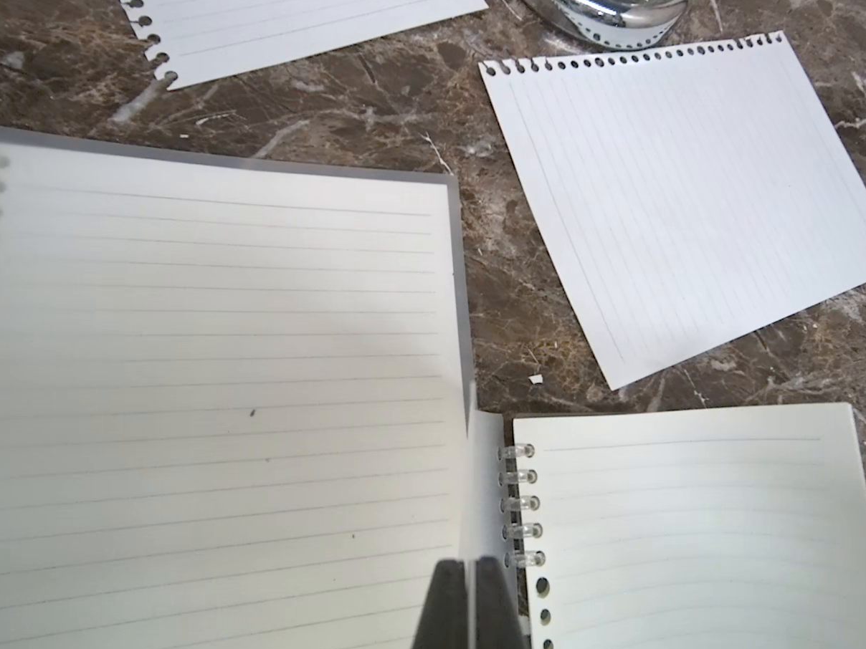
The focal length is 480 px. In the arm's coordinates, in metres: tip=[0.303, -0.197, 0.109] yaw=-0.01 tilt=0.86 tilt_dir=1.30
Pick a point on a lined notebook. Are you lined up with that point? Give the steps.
Lined notebook: at (179, 523)
Going straight down, the gripper lands at: (391, 545)
Offset right in the image: about -0.073 m
Offset up in the image: about 0.008 m
Image right, in the arm's axes = (cos(yaw), sin(yaw)) = (cos(-0.01), sin(-0.01)) = (1.000, -0.010)
Image up, in the arm's axes = (-sin(yaw), cos(yaw)) = (0.010, 1.000)
Move = offset right * image right + offset up * image up = -0.073 * (1.000, -0.010) + 0.008 * (0.010, 1.000) = (-0.073, 0.009) m
Goal = tip + move = (0.303, -0.197) + (-0.073, 0.009) = (0.230, -0.188) m
Length of the move = sqrt((-0.073)^2 + 0.009^2) = 0.074 m
Lined up (within 0.02 m)? 0.074 >= 0.02, so no
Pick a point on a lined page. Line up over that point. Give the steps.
Lined page: at (710, 613)
Going straight down, the gripper lands at: (391, 545)
Offset right in the image: about 0.139 m
Offset up in the image: about -0.029 m
Image right, in the arm's axes = (cos(yaw), sin(yaw)) = (cos(-0.01), sin(-0.01)) = (1.000, -0.010)
Image up, in the arm's axes = (-sin(yaw), cos(yaw)) = (0.010, 1.000)
Move = offset right * image right + offset up * image up = 0.139 * (1.000, -0.010) + (-0.029) * (0.010, 1.000) = (0.139, -0.030) m
Goal = tip + move = (0.303, -0.197) + (0.139, -0.030) = (0.442, -0.227) m
Length of the move = sqrt(0.139^2 + (-0.030)^2) = 0.142 m
Already lined up (within 0.02 m)? 0.142 >= 0.02, so no
